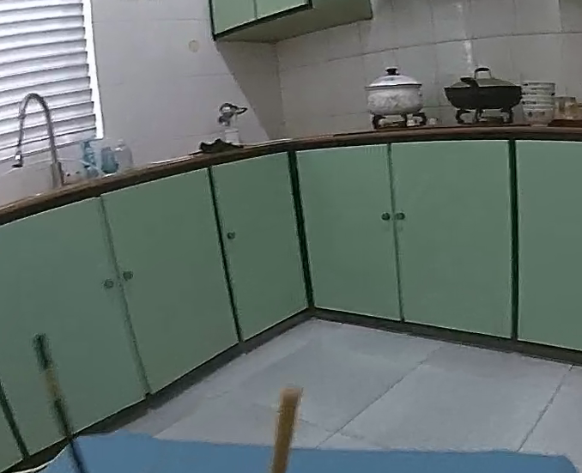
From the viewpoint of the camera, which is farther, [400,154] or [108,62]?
[108,62]

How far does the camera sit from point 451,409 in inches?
55.51

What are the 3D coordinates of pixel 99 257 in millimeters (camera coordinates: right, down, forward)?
(-591, 46, 1553)

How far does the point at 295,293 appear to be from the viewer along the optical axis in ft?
7.309

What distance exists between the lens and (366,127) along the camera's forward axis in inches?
98.64

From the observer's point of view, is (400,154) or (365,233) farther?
(365,233)

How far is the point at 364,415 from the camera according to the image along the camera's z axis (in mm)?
1455

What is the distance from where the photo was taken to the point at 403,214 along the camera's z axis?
1872mm

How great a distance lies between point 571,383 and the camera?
141.8 cm

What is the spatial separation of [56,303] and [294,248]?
1060mm

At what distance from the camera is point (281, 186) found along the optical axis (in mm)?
2150

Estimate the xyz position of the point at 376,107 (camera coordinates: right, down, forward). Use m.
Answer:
(0.325, -0.523, 2.054)

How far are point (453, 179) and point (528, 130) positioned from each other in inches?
12.47

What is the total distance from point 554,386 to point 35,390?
1.580 m

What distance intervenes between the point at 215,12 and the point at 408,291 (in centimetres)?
163.1

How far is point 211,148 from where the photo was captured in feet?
6.671

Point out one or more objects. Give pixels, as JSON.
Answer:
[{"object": "wooden chopstick", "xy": [281, 463]}]
